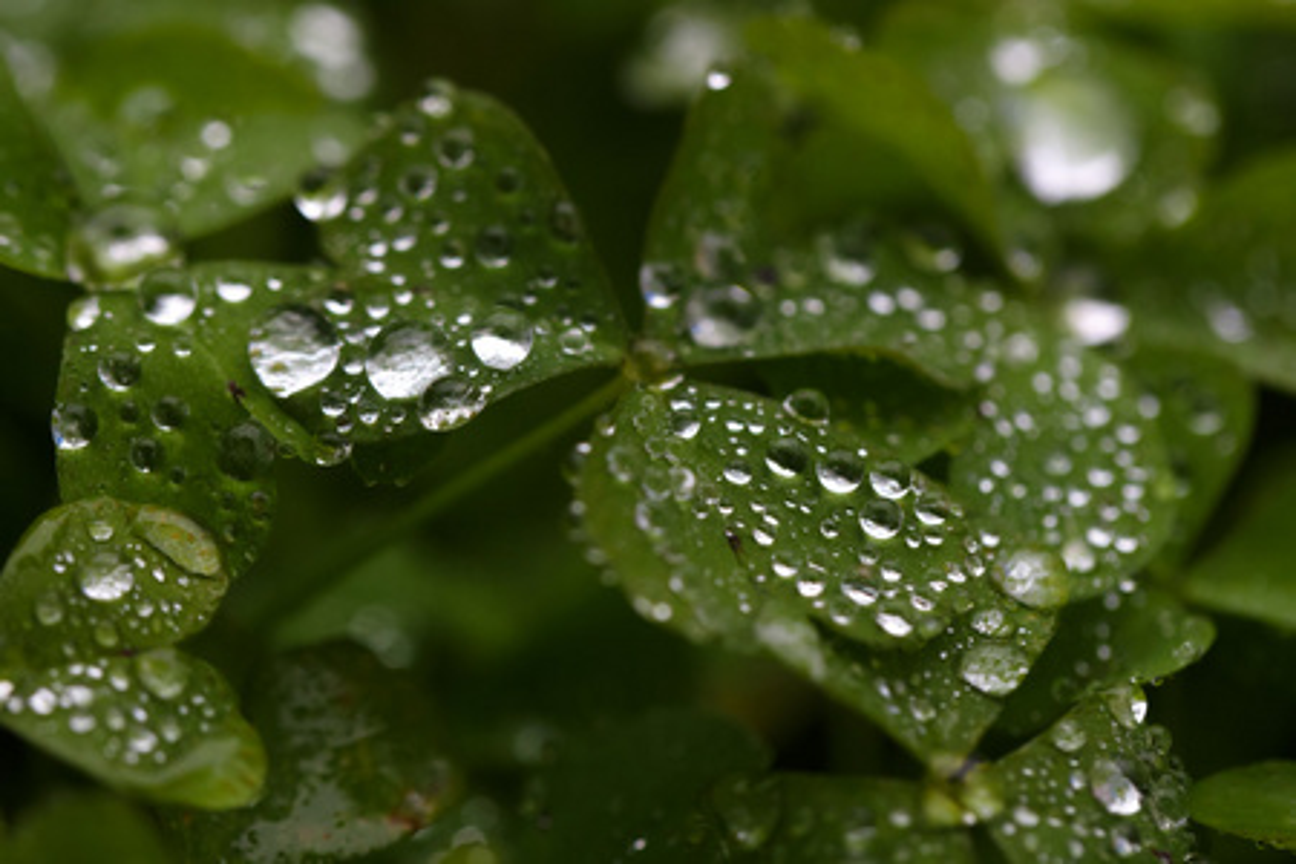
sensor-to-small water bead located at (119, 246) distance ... 54 mm.
